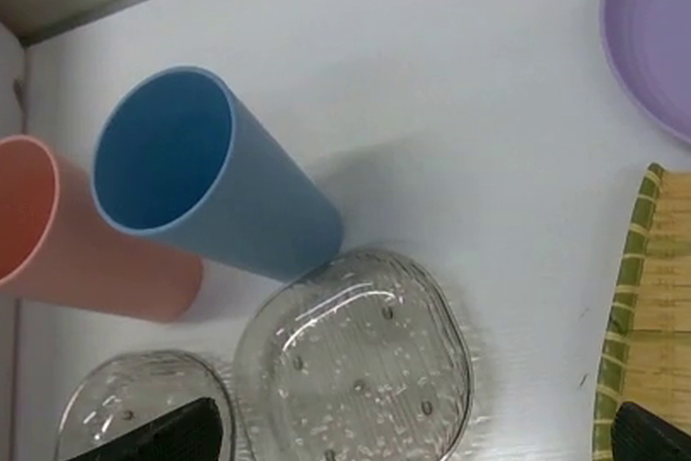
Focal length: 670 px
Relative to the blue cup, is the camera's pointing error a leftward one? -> No.
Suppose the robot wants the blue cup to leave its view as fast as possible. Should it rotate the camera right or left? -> Right.
